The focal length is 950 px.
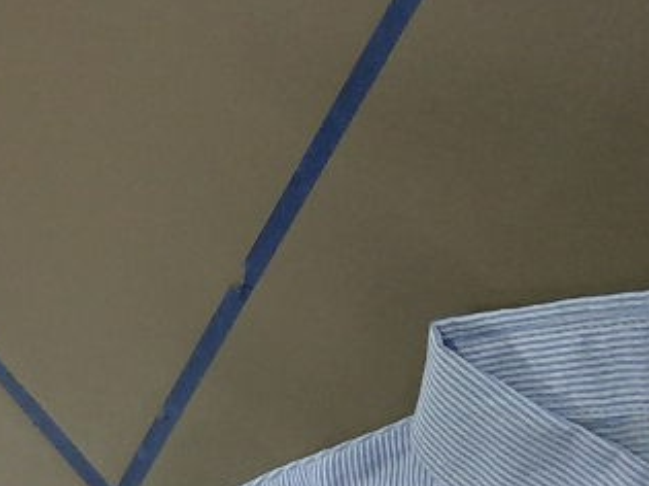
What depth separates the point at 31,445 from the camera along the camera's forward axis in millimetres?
455

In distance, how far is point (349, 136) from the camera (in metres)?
0.345

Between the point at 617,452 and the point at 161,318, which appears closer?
the point at 617,452

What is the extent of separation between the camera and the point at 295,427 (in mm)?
366

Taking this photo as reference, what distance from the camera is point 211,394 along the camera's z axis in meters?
0.388

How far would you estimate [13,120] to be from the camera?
1.467ft

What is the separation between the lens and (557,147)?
30.3 centimetres

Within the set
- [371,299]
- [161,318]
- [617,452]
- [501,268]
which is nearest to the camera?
[617,452]

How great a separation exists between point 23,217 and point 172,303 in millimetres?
99

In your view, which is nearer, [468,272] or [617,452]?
[617,452]

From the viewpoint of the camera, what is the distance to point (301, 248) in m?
0.360

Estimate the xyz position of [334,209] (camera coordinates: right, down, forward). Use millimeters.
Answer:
(4, -12, 350)

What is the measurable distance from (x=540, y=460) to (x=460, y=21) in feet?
0.481

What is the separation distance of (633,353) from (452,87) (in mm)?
105

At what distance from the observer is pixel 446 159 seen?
0.325 meters

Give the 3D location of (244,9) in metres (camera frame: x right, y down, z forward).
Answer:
(-0.031, -0.090, 0.367)

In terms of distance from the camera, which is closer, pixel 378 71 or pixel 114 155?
pixel 378 71

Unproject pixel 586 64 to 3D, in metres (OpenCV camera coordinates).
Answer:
(0.082, -0.056, 0.297)

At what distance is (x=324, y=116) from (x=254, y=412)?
4.73 inches

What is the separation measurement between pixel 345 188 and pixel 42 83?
0.554 ft

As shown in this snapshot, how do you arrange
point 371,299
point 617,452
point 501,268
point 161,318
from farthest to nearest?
point 161,318 > point 371,299 > point 501,268 > point 617,452

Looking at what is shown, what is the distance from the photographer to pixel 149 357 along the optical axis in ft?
1.330

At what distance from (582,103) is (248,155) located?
0.133 metres
